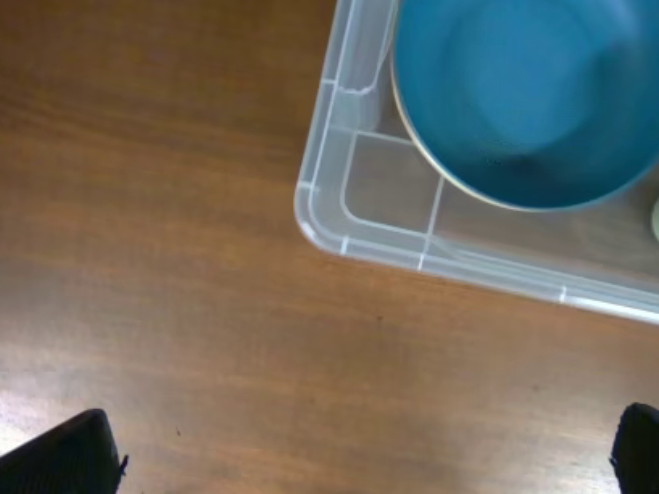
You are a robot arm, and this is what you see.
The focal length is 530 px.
Query: what is distance of the spot at (253, 269) to the camera
Give it in centimeters. Roughly is fine.
Result: 42
Query: How far back from the lens is the spot at (255, 84) (centimeters)? Roughly is fine.
Result: 42
Query: Can you measure the spot at (215, 472) to the spot at (466, 240) (centimeters)? Roughly is fine.
Result: 28
